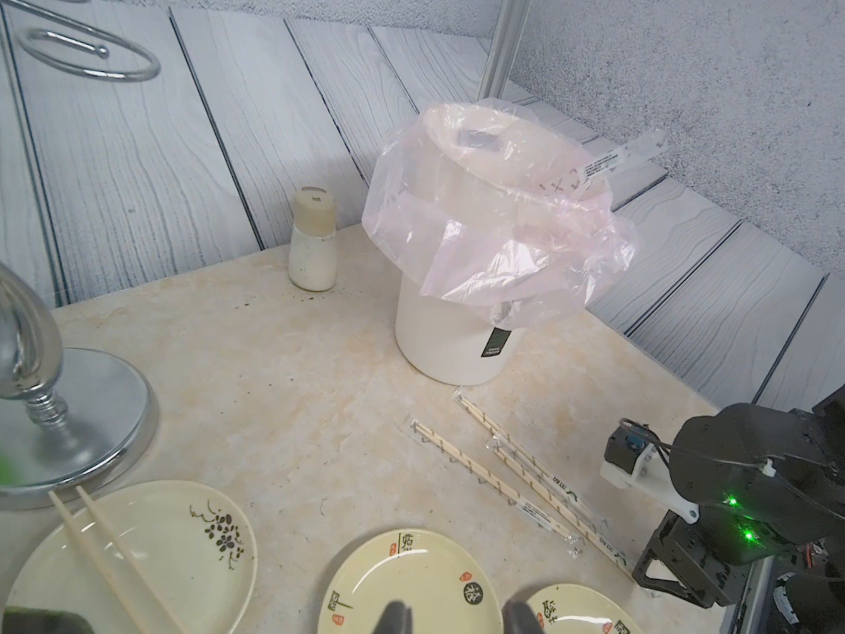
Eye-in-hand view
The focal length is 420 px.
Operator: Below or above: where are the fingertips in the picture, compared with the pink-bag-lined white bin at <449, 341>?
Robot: below
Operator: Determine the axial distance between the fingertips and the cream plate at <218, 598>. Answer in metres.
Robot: 0.154 m
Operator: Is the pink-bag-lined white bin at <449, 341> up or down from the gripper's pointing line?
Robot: down
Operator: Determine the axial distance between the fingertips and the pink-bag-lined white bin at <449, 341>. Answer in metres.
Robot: 0.378 m
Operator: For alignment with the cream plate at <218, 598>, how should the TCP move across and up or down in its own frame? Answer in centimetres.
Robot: left by 17.4 cm, then down by 20.0 cm
